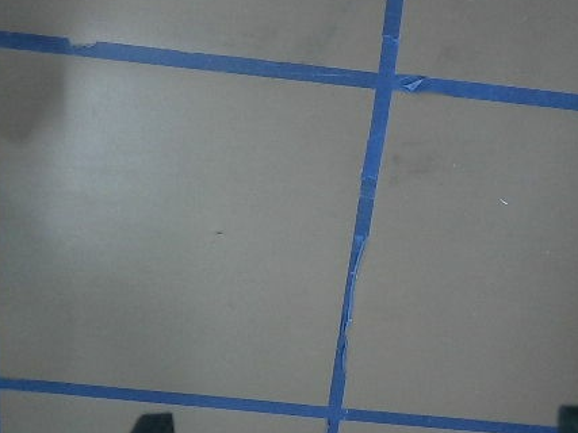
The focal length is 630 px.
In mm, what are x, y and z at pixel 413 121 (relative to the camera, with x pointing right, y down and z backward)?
(76, -59, -382)

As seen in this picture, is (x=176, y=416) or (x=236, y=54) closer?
(x=236, y=54)

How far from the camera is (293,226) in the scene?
1.334 ft

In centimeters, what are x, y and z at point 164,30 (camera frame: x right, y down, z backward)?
(-7.3, -10.9, -36.9)

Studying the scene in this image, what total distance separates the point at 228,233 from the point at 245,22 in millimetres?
133

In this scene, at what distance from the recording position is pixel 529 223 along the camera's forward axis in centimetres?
40.1

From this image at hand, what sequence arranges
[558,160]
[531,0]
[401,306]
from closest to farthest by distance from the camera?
[531,0]
[558,160]
[401,306]

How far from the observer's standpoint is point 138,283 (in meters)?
0.42

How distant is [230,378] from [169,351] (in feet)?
0.15

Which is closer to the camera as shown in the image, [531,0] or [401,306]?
[531,0]

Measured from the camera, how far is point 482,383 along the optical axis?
0.44 metres

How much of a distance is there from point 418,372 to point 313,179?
0.16m

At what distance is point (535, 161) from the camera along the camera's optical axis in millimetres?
388

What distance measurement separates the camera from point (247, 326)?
0.43 meters

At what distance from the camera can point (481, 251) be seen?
0.41 m

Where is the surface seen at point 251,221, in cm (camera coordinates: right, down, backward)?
(-2.4, 0.3, -40.6)

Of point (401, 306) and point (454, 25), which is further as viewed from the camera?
point (401, 306)

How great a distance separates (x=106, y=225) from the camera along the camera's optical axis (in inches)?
16.12

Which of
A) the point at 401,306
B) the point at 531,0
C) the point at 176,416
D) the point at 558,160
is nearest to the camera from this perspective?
the point at 531,0

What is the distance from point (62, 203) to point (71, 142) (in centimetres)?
4.1

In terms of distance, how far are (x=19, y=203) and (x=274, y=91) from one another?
178 millimetres

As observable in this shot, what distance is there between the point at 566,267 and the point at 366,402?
167 mm

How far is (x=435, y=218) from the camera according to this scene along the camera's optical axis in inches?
15.82
